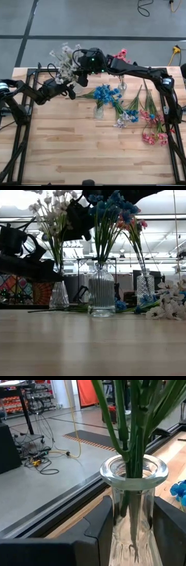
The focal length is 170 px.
### what depth is the point at (70, 396) at
5.57 m.

### what depth is the point at (8, 502) at
1.87 m.

### what depth is the point at (103, 439) at
3.17 m.

### what depth is the point at (86, 432) at
3.63 m.

